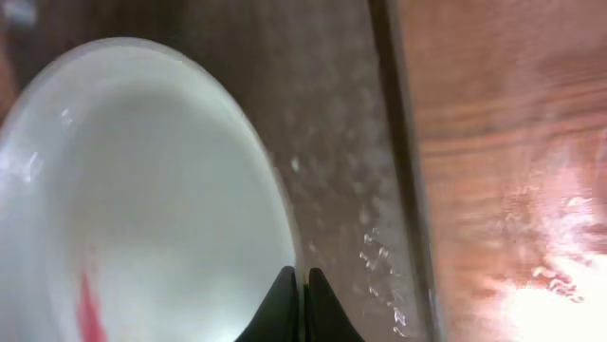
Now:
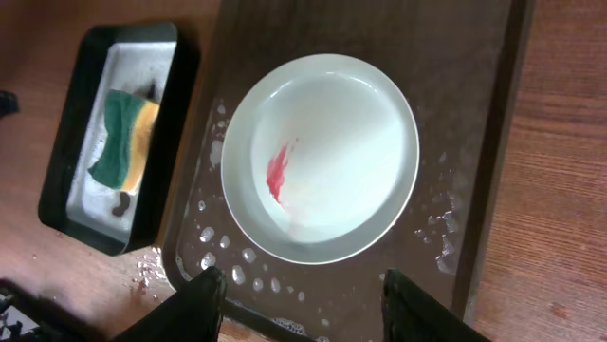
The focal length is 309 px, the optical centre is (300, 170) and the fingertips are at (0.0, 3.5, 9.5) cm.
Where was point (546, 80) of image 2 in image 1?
[444, 89]
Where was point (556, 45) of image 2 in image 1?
[440, 37]
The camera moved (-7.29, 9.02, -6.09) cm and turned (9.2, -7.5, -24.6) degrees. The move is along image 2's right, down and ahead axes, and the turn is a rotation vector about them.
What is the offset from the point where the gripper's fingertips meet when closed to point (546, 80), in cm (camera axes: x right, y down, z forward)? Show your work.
In image 1: (444, 89)
Lens distortion: small
Without the rotation = (444, 89) rotated by (-9.2, 7.5, 24.6) degrees = (505, 214)
Parallax in y = 214 - 80 = 134 px
Pixels from centre = 214 - 170 = 44 px
Depth = (focal length * move down - pixels from centre * move ahead) / parallax = (309 * 9.02 - 44 * (-6.09)) / 134 = (2787.18 - (-267.96)) / 134 = 3055.14 / 134 = 22.8 cm
Right of the camera: about 18.4 cm
Down from the camera: about -6.7 cm
From the fingertips = (right, down, depth) - fingertips = (18.4, -6.7, 22.8) - (0.0, 3.5, 9.5) = (18.4, -10.2, 13.3) cm
Between the fingers? no
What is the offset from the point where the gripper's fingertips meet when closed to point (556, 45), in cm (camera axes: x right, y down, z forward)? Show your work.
In image 1: (440, 37)
Lens distortion: small
Without the rotation = (440, 37) rotated by (-9.2, 7.5, 24.6) degrees = (519, 163)
Parallax in y = 163 - 45 = 118 px
Pixels from centre = 163 - 170 = -7 px
Depth = (focal length * move down - pixels from centre * move ahead) / parallax = (309 * 9.02 - (-7) * (-6.09)) / 118 = (2787.18 - 42.63) / 118 = 2744.55 / 118 = 23.3 cm
Right of the camera: about 19.5 cm
Down from the camera: about -9.5 cm
From the fingertips = (right, down, depth) - fingertips = (19.5, -9.5, 23.3) - (0.0, 3.5, 9.5) = (19.5, -13.0, 13.8) cm
Between the fingers? no
